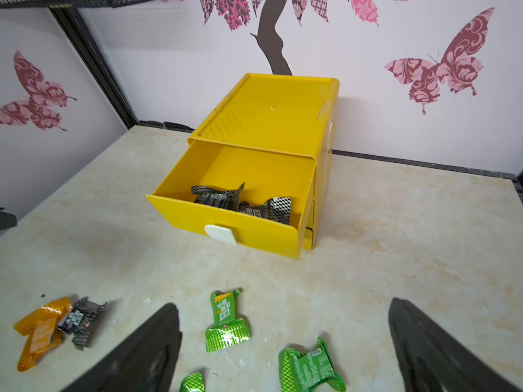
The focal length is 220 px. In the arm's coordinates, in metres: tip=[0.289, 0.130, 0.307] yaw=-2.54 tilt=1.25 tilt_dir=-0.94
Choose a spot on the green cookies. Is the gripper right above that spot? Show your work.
Green cookies: pixel (307, 368)
Going straight down, the gripper lands at: (303, 389)
Error right in the image: about 0.006 m
Error up in the image: about 0.020 m
Image right, in the arm's axes = (cos(yaw), sin(yaw)) = (cos(-2.54), sin(-2.54)) = (-0.824, -0.566)
Image up, in the arm's axes = (-sin(yaw), cos(yaw)) = (0.566, -0.824)
Move = error right * image right + error up * image up = 0.006 * (-0.824, -0.566) + 0.020 * (0.566, -0.824) = (0.006, -0.020) m
Target = tip + move = (0.289, 0.130) + (0.006, -0.020) = (0.295, 0.110) m
Length of the move = sqrt(0.006^2 + (-0.020)^2) = 0.021 m
Lined up (within 0.02 m)? 0.021 >= 0.02, so no
